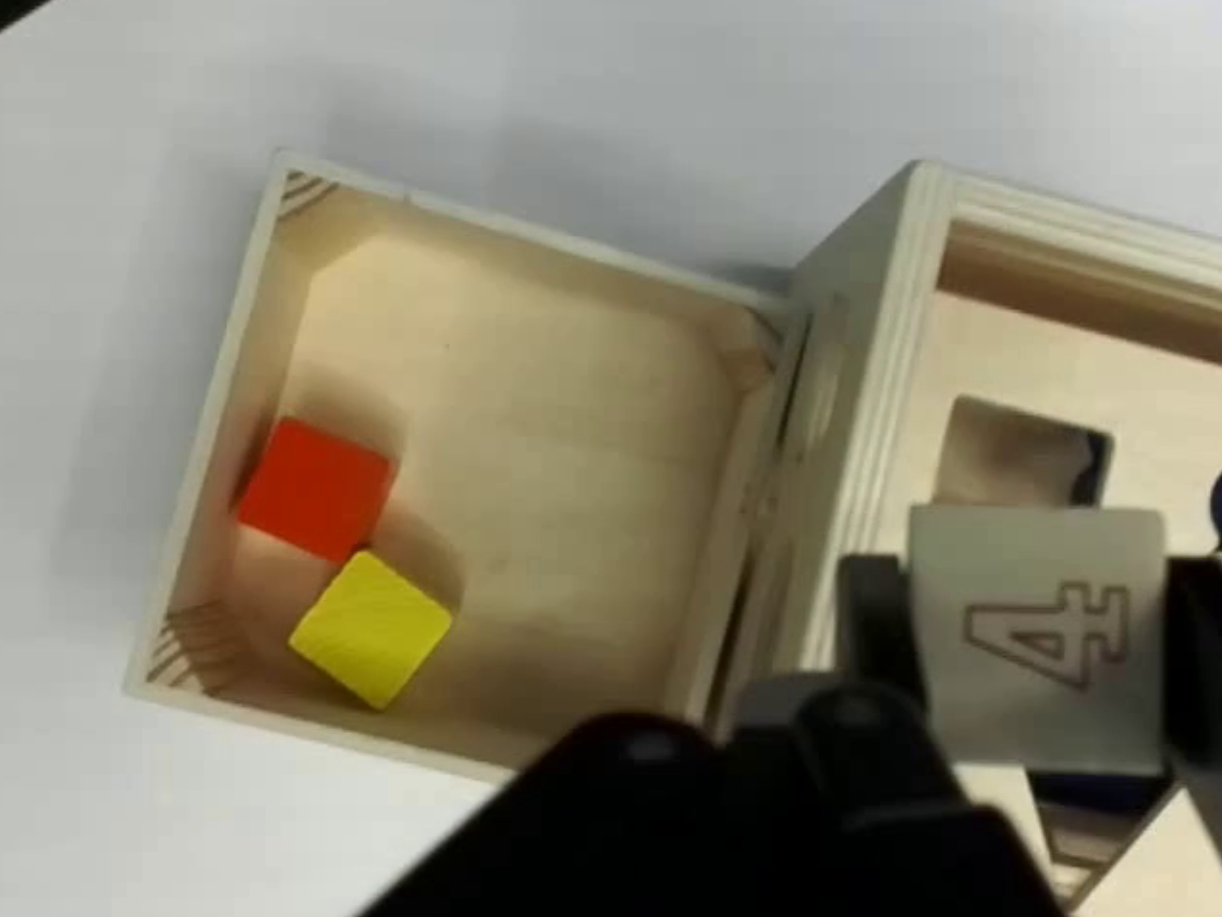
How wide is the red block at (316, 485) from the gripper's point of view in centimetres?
3.3 cm
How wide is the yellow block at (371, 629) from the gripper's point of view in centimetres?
3.1 cm
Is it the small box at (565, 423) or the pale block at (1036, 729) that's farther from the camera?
the small box
